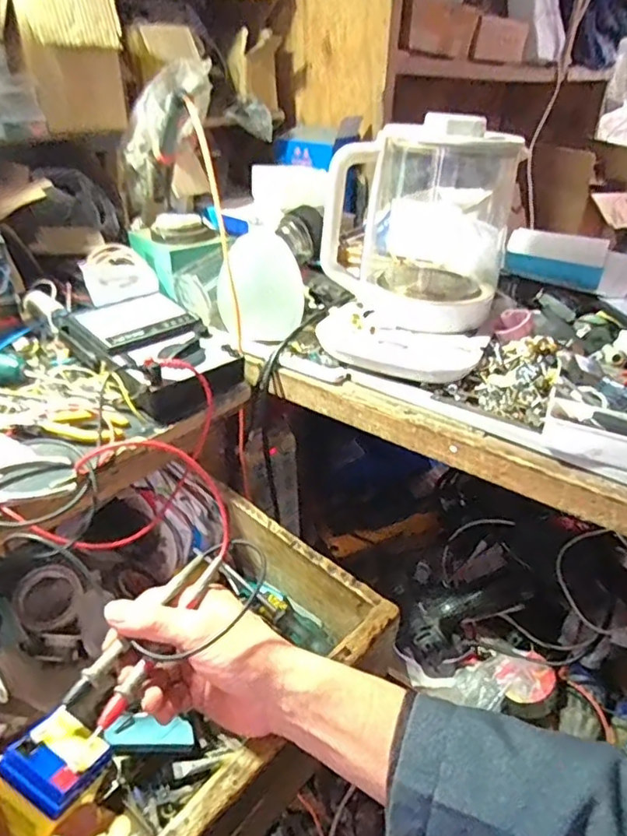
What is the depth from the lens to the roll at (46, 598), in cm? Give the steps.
Edges: (11, 597), (80, 597)
True size across the line of sight ≈ 6.6 cm
Size in pixels = 80 − 11 = 69 px
Focal length ≈ 590 px
Distance = focal length × true size ÷ size in pixels = 590 × 6.6 ÷ 69 = 56.4 cm
